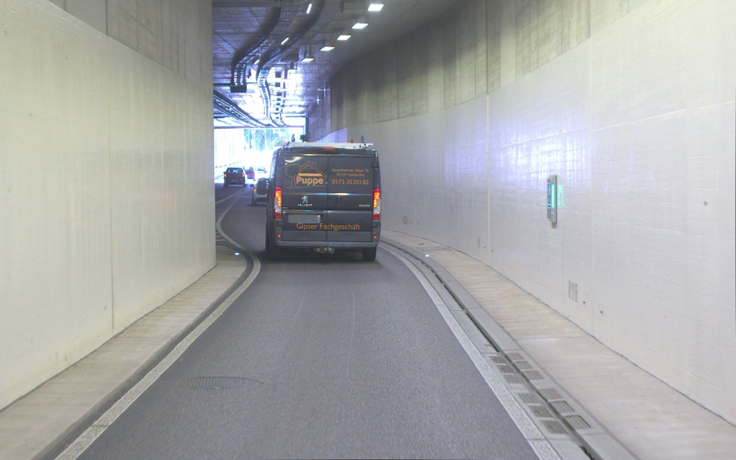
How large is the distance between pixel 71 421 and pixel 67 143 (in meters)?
3.00

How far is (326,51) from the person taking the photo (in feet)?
127

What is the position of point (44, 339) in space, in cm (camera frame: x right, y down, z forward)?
(-245, 87, 1004)

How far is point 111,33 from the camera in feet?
42.6

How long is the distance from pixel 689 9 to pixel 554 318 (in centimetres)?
633

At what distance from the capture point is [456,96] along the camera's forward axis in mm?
29111

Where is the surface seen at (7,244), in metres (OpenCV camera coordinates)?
(-2.46, 0.13, 9.03)

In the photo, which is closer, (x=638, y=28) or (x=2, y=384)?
(x=2, y=384)

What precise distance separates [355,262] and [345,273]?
2235mm

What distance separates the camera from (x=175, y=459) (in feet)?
25.3

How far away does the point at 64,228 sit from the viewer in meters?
10.8

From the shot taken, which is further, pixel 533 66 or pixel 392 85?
pixel 392 85

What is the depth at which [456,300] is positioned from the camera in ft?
58.9

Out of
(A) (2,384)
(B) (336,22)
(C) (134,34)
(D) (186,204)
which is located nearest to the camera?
(A) (2,384)

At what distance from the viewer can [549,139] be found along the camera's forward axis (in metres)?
17.1

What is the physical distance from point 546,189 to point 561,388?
7.30 meters

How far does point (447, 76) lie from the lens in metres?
30.2

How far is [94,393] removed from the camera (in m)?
9.88

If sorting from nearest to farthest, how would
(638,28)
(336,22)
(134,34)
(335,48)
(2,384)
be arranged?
(2,384)
(638,28)
(134,34)
(336,22)
(335,48)

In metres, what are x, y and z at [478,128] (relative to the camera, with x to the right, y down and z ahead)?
(2.24, -1.91, 26.00)

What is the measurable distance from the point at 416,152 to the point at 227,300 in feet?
57.0

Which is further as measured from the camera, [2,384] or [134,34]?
[134,34]

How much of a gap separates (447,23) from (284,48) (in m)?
8.84
